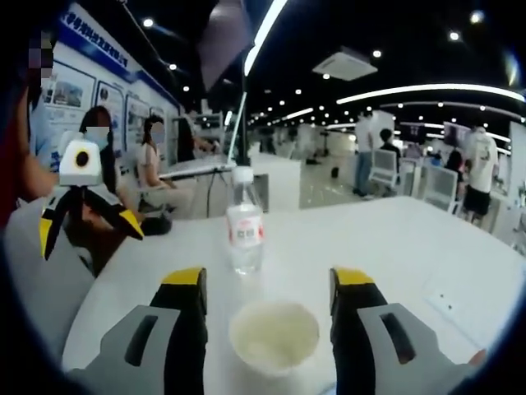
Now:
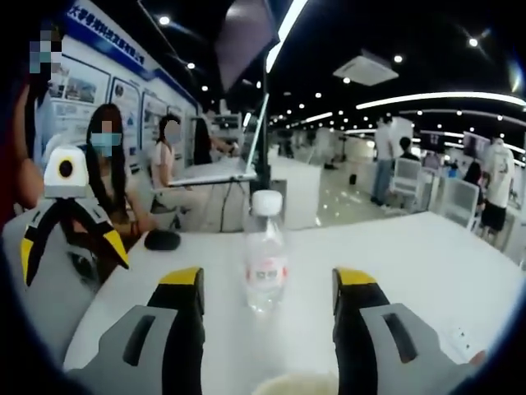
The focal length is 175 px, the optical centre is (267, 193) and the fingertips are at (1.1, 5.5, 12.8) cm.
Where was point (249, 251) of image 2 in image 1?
[230, 218]
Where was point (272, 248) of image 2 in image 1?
[249, 210]
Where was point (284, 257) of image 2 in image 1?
[259, 216]
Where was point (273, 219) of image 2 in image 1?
[249, 187]
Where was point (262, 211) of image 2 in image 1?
[239, 178]
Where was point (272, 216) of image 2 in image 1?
[248, 184]
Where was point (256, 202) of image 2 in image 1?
[235, 174]
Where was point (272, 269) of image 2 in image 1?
[249, 228]
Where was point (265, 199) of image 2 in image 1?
[242, 171]
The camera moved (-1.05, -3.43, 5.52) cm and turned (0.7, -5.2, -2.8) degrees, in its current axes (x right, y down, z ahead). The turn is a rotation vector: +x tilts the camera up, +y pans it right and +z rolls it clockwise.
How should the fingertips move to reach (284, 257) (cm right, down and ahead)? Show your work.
Match in image 1: (259, 216)
Lens distortion: too large to triangulate
Estimated depth: about 19.4 cm
Right of the camera: about 2.1 cm
Down from the camera: about 7.4 cm
From the fingertips = (right, down, depth) - fingertips = (2.1, 7.4, 19.4) - (1.1, 5.5, 12.8) = (1.0, 1.9, 6.6) cm
If I closed now, would that point be between the fingertips? no
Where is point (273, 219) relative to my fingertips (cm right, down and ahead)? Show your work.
Match in image 1: (249, 187)
Lens distortion: small
Without the rotation = (249, 187) rotated by (-0.7, 5.2, 2.8) degrees = (265, 189)
Parallax in y = 189 - 219 = -30 px
Pixels from centre = 189 - 193 = -4 px
Depth = (focal length * move down - pixels from centre * move ahead) / parallax = (175 * (-3.43) - (-4) * 5.52) / (-30) = (-600.25 - (-22.08)) / (-30) = -578.17 / (-30) = 19.3 cm
Right of the camera = (x - centre x) * depth / focal length = (273 - 267) * 19.3 / 175 = 0.7 cm
Down from the camera = (y - centre y) * depth / focal length = (219 - 193) * 19.3 / 175 = 2.9 cm
From the fingertips = (right, down, depth) - fingertips = (0.7, 2.9, 19.3) - (1.1, 5.5, 12.8) = (-0.4, -2.6, 6.5) cm
If I closed now, would that point be between the fingertips? no
